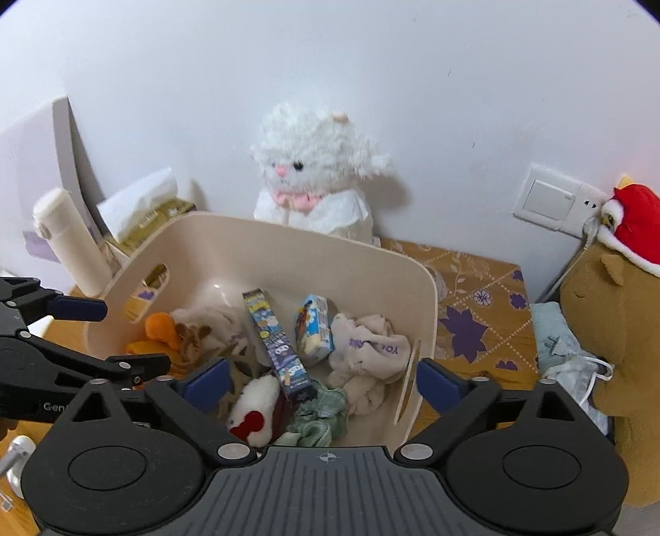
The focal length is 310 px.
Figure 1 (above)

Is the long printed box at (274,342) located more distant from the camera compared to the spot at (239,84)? nope
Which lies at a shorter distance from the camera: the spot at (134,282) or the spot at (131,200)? the spot at (134,282)
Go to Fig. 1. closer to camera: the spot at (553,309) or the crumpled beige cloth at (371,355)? the crumpled beige cloth at (371,355)
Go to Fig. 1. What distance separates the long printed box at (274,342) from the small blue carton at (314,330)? 41 mm
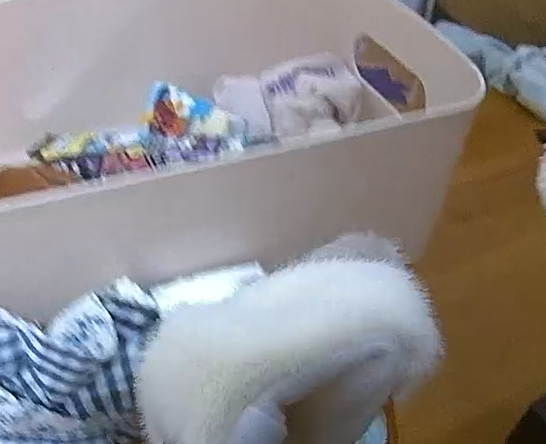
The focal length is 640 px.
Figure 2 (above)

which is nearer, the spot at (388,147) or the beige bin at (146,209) the beige bin at (146,209)
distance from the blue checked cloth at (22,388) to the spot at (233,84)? 239 mm
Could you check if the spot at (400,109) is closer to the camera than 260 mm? nope
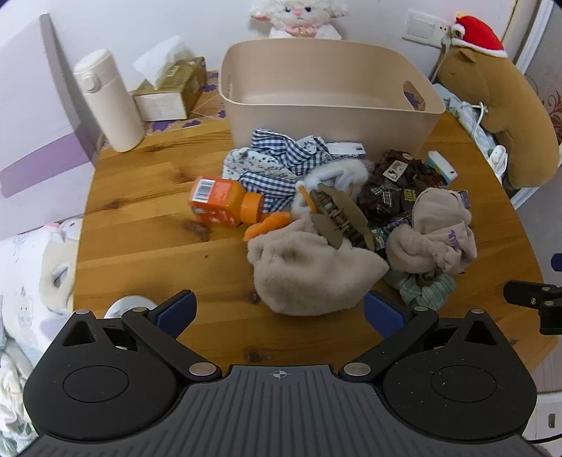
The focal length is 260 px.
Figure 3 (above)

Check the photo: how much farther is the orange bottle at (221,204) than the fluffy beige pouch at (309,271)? 57 mm
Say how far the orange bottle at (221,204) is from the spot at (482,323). 246 mm
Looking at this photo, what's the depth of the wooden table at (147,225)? 311 mm
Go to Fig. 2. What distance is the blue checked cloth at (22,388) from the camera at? 206 mm
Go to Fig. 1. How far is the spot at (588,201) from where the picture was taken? 310 mm
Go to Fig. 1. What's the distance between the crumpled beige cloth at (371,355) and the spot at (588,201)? 369 mm
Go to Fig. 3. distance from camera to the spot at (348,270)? 219 mm
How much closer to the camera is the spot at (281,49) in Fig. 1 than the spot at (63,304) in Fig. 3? 172 mm
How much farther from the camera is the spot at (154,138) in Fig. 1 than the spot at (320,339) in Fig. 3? 163 mm
